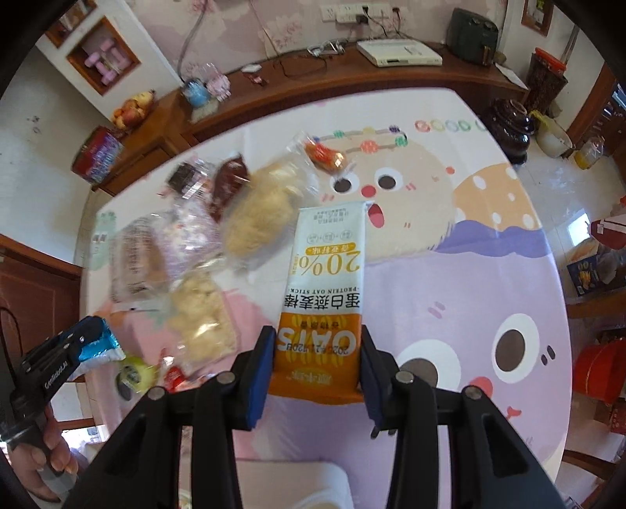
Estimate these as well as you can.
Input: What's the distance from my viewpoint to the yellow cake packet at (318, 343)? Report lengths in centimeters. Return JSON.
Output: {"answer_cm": 10.3}
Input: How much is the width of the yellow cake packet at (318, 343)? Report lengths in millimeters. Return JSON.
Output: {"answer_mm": 38}
